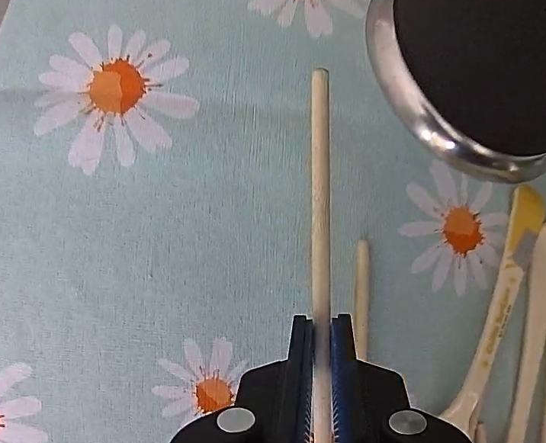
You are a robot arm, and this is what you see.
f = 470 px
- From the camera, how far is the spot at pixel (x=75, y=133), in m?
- 0.160 metres.
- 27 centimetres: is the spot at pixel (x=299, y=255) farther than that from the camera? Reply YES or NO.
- NO.
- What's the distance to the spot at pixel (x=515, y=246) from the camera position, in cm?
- 17.8 centimetres.
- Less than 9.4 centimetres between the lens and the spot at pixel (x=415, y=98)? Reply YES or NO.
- NO.
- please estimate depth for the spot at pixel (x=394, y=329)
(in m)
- 0.170 metres.
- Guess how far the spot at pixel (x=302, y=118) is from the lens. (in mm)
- 179 millimetres.
